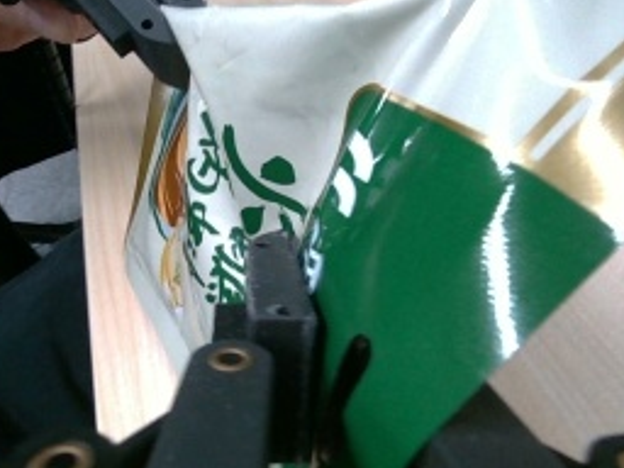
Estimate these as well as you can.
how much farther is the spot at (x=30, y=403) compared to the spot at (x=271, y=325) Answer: 8 inches.
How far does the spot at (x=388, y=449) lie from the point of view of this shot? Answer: 3 inches.
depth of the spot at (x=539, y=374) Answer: 6 inches.
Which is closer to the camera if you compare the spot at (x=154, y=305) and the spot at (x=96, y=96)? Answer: The spot at (x=154, y=305).
